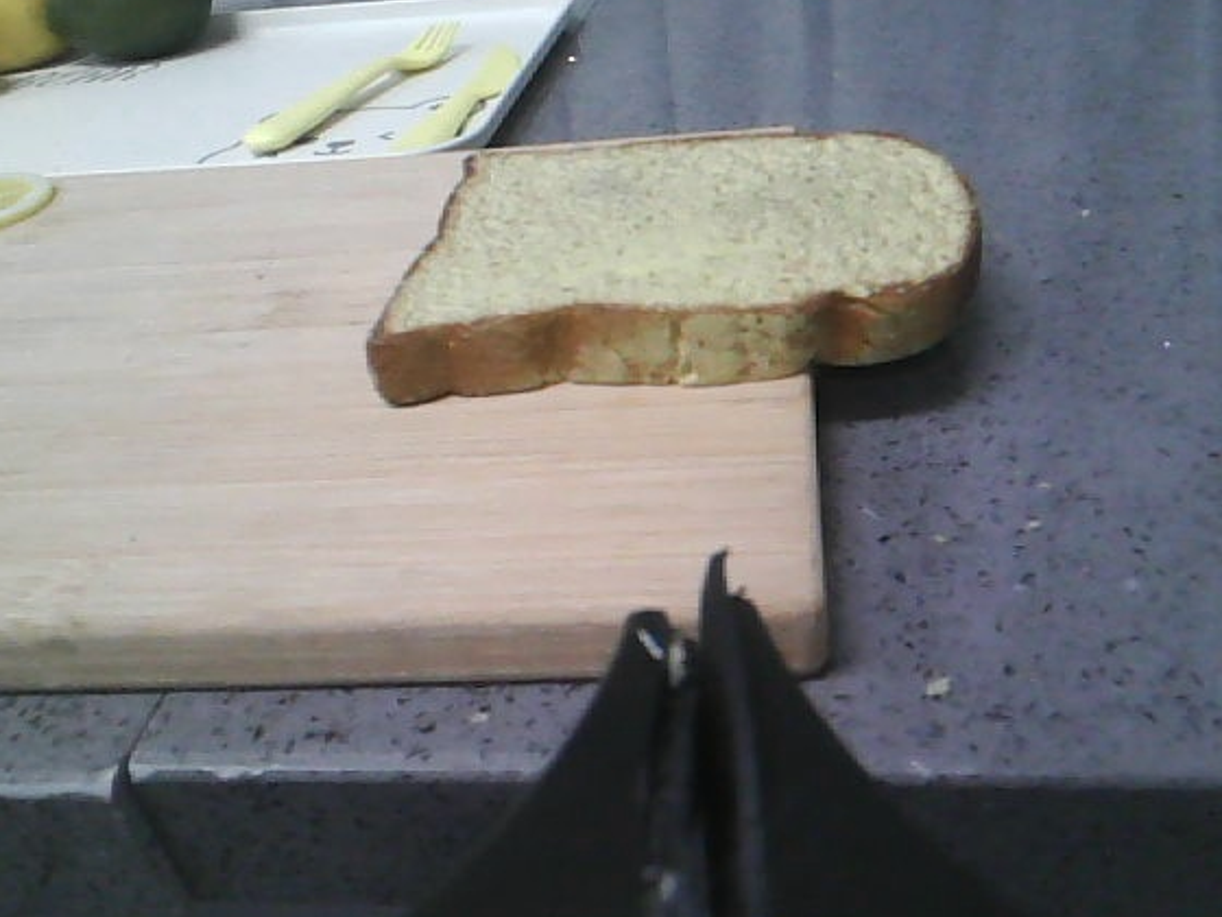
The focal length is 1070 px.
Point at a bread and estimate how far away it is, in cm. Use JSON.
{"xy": [697, 260], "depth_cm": 26.4}
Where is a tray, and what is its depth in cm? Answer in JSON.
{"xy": [81, 114], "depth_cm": 53.3}
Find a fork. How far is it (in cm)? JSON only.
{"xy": [280, 129], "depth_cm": 45.8}
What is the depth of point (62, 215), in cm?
37.9
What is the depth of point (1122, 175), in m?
0.358
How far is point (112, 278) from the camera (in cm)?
32.8
